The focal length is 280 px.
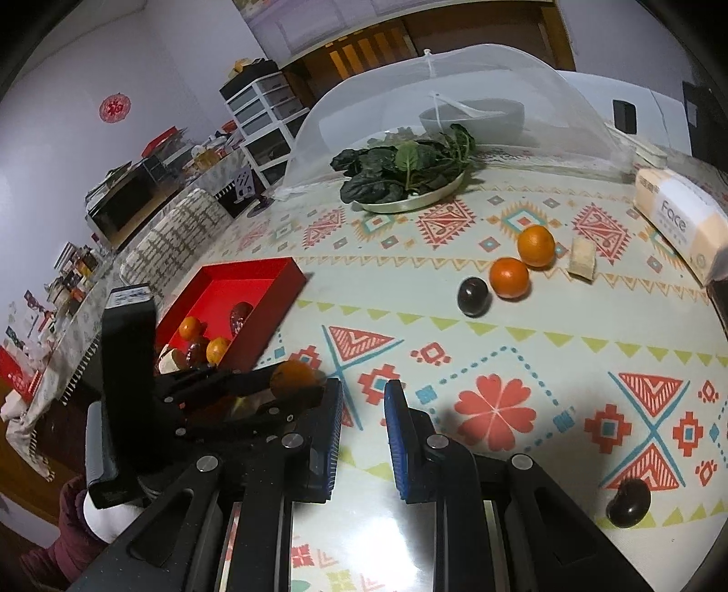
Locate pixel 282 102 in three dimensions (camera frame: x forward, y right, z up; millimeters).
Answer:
(1183, -428, 1180)

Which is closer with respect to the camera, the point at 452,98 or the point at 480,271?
the point at 480,271

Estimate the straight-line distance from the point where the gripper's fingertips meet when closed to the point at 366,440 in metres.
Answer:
0.07

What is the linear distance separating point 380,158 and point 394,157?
0.062 feet

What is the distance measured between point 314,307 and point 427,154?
227 mm

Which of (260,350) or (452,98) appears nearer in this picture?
(260,350)

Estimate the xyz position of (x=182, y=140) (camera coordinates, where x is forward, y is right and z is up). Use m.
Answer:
(1.363, -1.225, 1.202)

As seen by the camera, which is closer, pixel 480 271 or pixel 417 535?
pixel 417 535

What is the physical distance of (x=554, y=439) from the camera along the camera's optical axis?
0.12m

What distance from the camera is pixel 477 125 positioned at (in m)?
0.30

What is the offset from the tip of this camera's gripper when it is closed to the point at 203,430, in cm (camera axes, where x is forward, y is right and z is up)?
(0.1, -8.9, -2.9)

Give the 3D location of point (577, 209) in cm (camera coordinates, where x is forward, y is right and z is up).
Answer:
(22.8, 24.5, 11.8)

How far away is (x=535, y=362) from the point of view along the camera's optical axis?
0.528 feet

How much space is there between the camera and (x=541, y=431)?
132 millimetres

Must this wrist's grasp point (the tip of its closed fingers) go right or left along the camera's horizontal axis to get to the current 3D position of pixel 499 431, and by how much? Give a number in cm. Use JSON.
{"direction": "right", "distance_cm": 8.4}

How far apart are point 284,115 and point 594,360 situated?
1.66 meters

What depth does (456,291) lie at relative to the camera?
0.748 ft

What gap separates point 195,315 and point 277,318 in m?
0.20

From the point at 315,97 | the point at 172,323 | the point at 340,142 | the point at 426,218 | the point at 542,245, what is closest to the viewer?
the point at 542,245

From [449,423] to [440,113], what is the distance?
51.8 centimetres

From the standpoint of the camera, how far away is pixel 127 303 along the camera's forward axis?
8.3cm

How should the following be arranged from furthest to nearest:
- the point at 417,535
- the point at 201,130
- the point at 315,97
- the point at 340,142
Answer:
the point at 201,130 > the point at 315,97 > the point at 340,142 > the point at 417,535

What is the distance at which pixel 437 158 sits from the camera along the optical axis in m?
0.30

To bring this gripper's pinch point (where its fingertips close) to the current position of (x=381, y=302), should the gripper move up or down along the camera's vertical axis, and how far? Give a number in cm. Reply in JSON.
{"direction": "up", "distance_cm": 4.7}

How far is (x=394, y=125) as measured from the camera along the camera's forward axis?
0.48 meters

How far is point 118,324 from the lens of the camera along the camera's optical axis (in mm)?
78

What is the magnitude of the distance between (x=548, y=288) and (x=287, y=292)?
0.845ft
